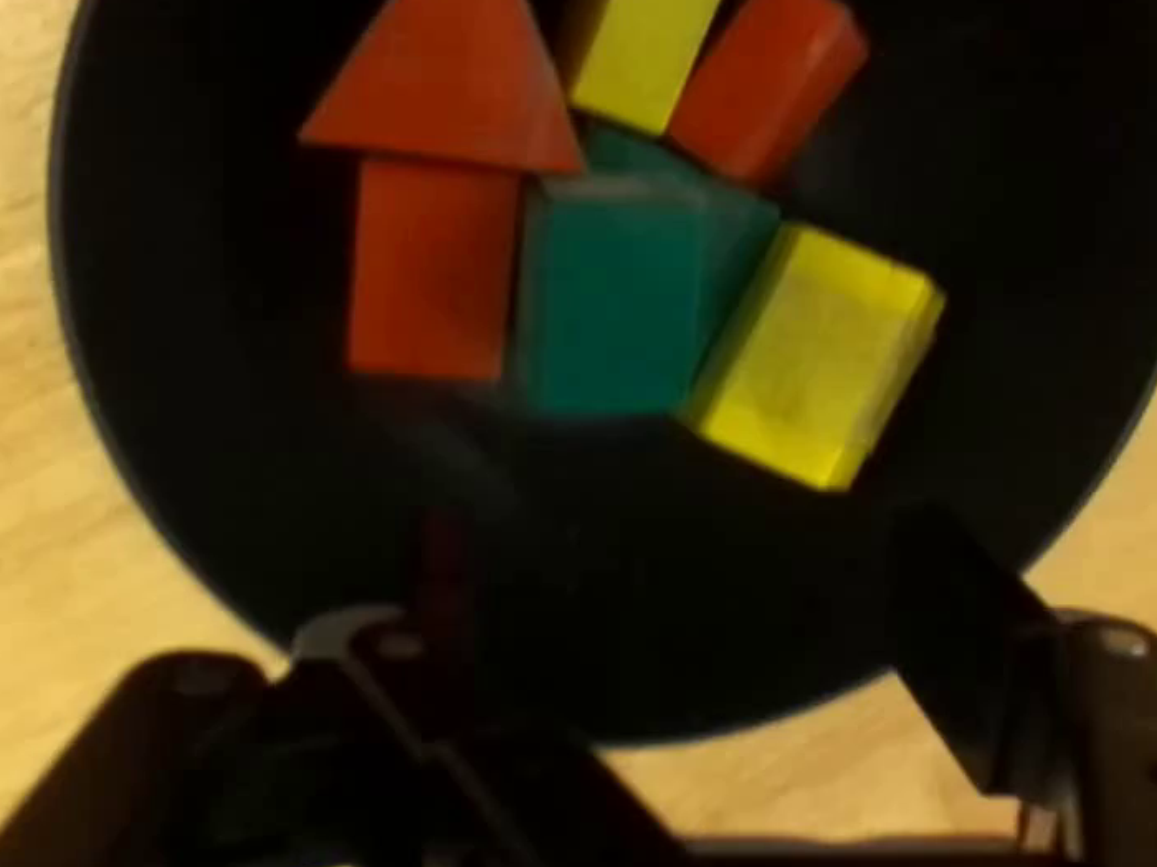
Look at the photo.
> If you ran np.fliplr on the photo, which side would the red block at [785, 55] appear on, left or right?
left
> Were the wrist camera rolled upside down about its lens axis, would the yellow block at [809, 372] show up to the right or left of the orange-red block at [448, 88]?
left
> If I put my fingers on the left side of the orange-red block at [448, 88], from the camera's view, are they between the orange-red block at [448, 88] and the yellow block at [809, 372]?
no
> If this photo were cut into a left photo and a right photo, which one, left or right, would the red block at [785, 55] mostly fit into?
right
